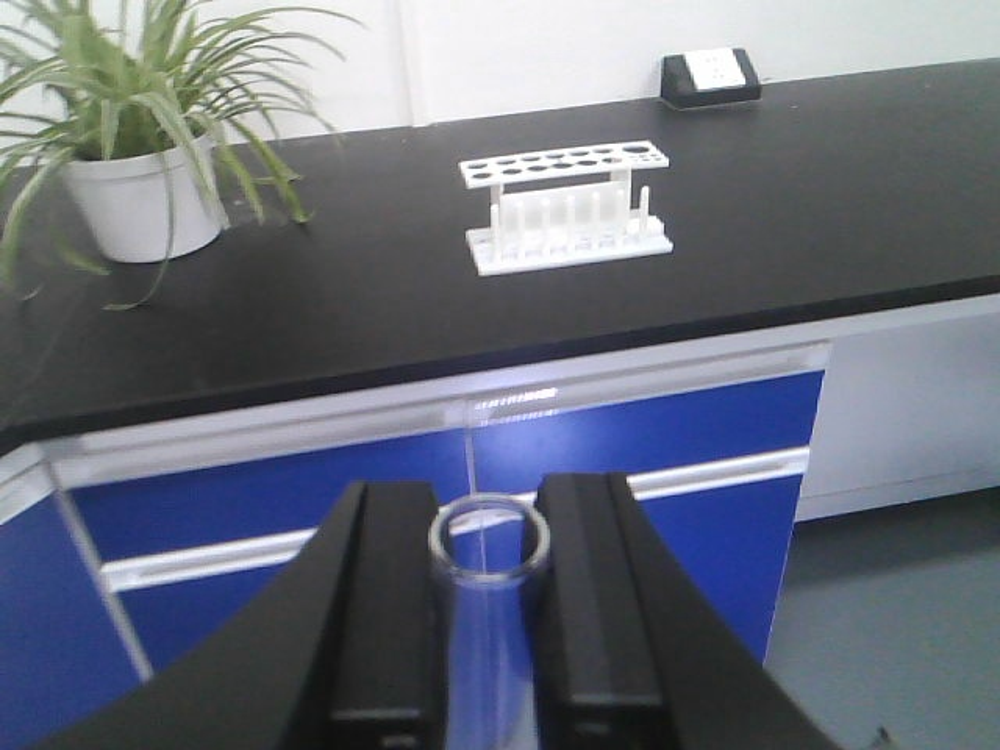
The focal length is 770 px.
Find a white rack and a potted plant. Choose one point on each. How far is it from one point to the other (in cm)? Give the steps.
White rack: at (574, 225), depth ≈ 85.1 cm
Potted plant: at (158, 92), depth ≈ 77.6 cm
Gap in the image plane ≈ 44.3 cm
Depth gap = 85.1 - 77.6 = 7.5 cm
Straight-line distance = sqrt(gap in the image plane^2 + depth gap^2) = sqrt(44.3^2 + 7.5^2) = 44.9 cm
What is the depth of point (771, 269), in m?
0.793
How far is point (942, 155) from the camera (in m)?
1.040
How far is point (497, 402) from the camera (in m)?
0.761
